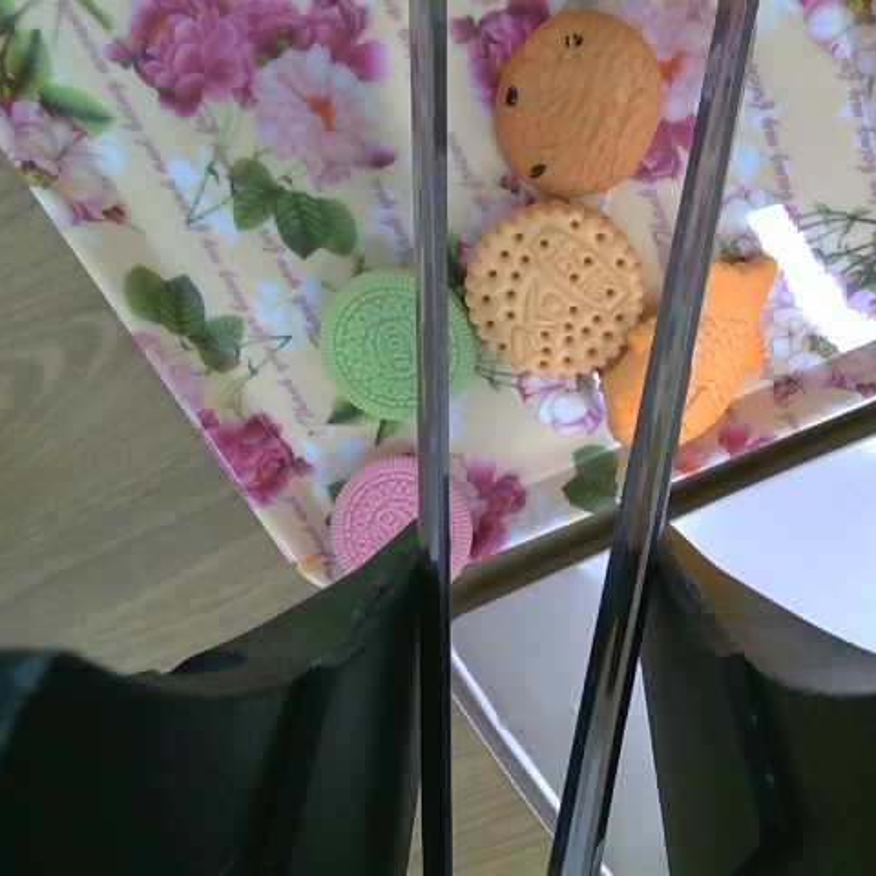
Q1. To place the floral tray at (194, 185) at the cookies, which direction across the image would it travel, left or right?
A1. right

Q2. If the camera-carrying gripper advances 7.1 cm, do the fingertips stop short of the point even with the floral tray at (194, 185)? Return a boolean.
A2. true

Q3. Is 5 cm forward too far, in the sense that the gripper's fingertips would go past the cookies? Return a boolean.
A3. false

